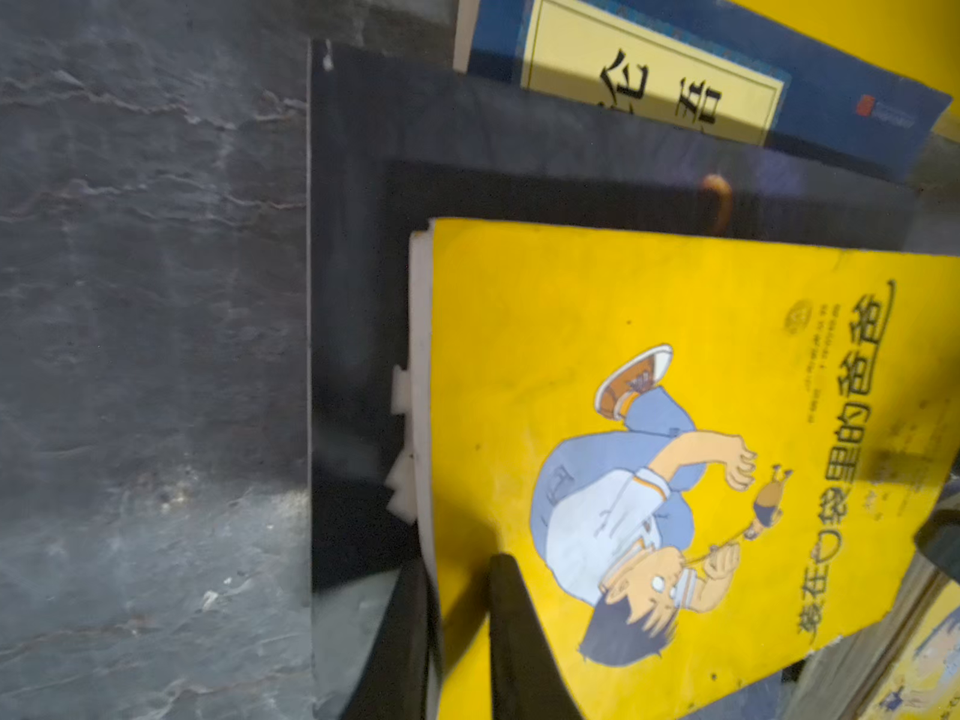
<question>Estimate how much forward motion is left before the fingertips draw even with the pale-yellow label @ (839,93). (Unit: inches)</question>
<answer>Looks like 3.6 in.</answer>
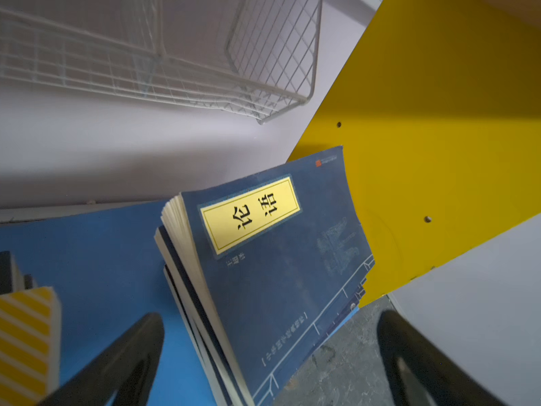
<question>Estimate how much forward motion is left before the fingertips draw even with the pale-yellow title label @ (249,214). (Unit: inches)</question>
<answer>Looks like 3.3 in.</answer>
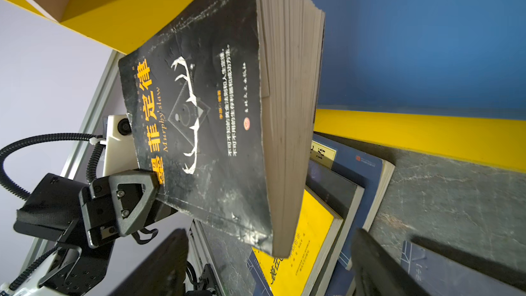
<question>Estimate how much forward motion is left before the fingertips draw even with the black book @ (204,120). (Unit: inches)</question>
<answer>Looks like 2.7 in.</answer>
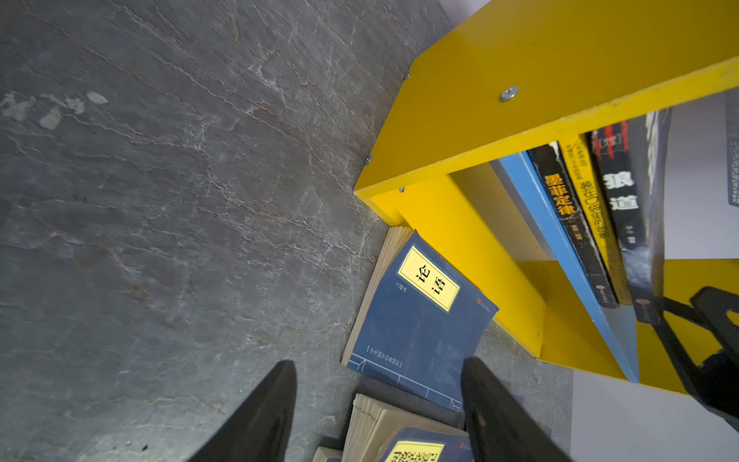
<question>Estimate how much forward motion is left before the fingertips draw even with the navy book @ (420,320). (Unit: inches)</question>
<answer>Looks like 5.5 in.</answer>
